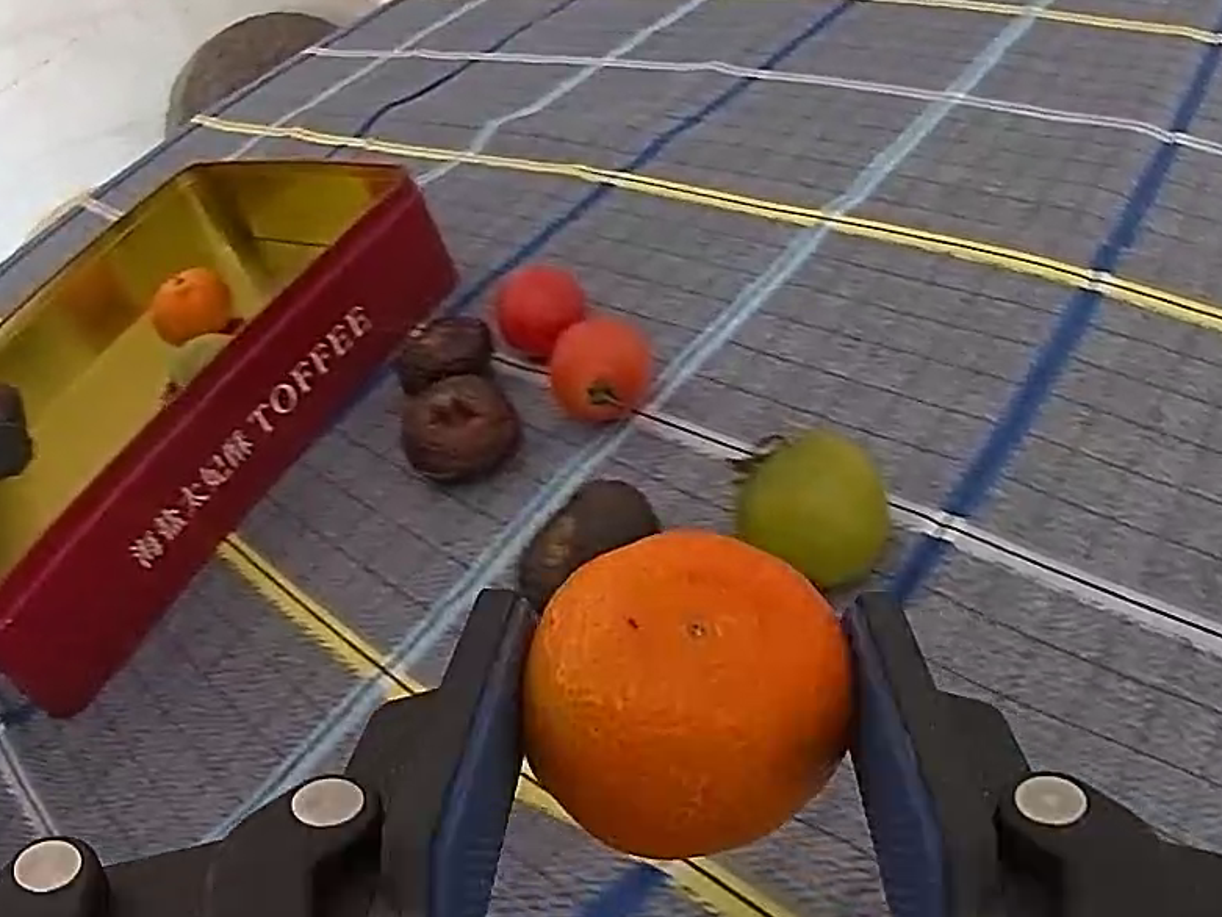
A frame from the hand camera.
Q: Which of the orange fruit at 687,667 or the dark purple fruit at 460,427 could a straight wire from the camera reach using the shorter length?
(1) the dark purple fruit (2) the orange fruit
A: 2
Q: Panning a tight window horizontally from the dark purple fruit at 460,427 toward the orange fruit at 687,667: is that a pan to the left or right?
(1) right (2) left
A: 1
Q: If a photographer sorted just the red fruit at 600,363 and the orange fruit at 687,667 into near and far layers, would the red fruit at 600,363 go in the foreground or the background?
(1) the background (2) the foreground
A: 1
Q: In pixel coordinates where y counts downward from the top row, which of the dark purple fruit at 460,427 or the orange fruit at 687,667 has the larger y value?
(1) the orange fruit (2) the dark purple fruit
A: 1
